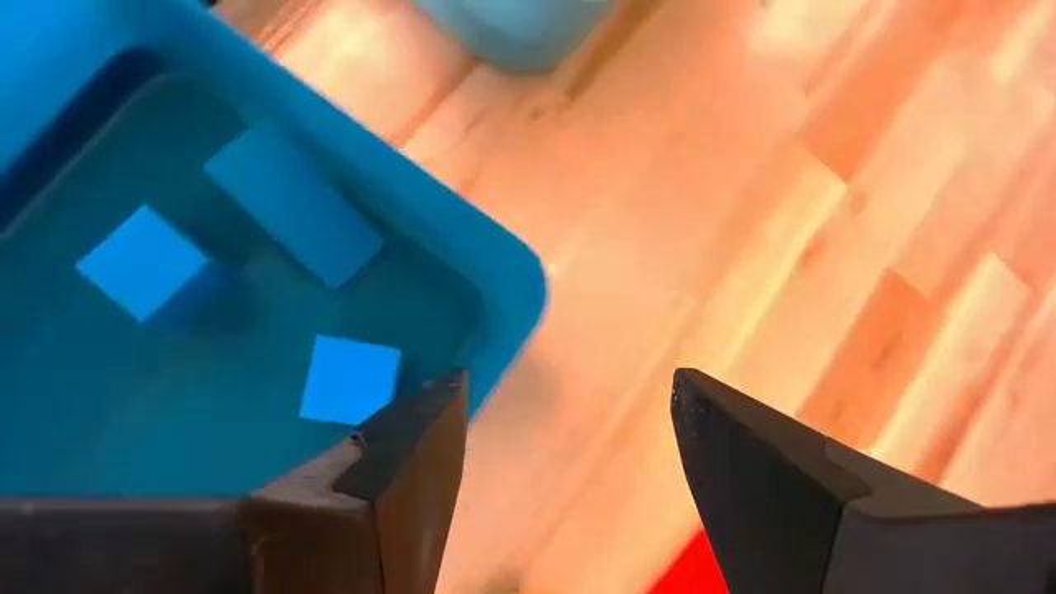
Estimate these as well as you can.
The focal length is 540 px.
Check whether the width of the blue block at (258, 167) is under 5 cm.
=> Yes
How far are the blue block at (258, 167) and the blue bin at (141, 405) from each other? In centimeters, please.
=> 10.2 cm
